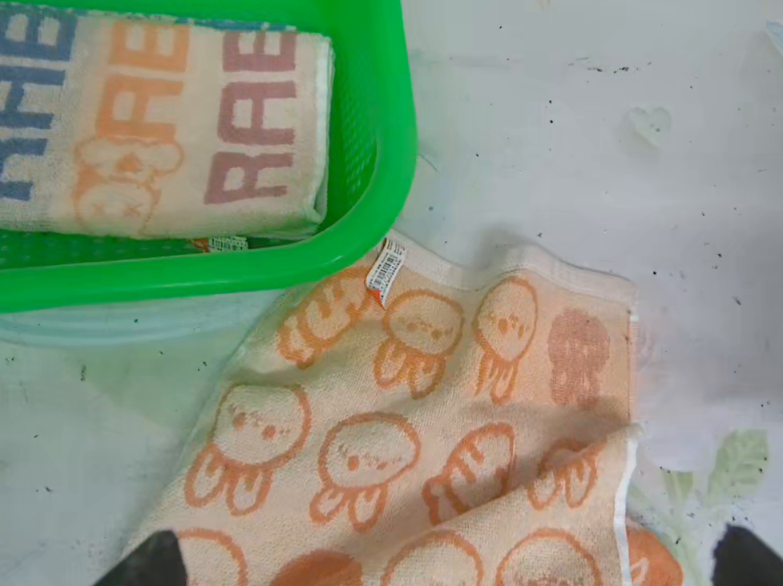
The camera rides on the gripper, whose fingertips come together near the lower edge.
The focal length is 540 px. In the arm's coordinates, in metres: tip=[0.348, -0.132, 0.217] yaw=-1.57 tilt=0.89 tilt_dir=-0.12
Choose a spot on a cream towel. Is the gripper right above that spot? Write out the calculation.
Cream towel: at (36, 111)
Where the gripper would land: (391, 532)
Error right in the image ≈ -0.194 m
Error up in the image ≈ 0.191 m
Image right, in the arm's axes = (cos(yaw), sin(yaw)) = (cos(-1.57), sin(-1.57)) = (0.001, -1.000)
Image up, in the arm's axes = (-sin(yaw), cos(yaw)) = (1.000, 0.001)
Move = error right · image right + error up · image up = -0.194 · (0.001, -1.000) + 0.191 · (1.000, 0.001) = (0.191, 0.194) m
Goal = tip + move = (0.348, -0.132) + (0.191, 0.194) = (0.539, 0.062) m
Length of the move = √(0.191² + 0.194²) = 0.272 m
Lined up (within 0.02 m)? 0.272 ≥ 0.02, so no
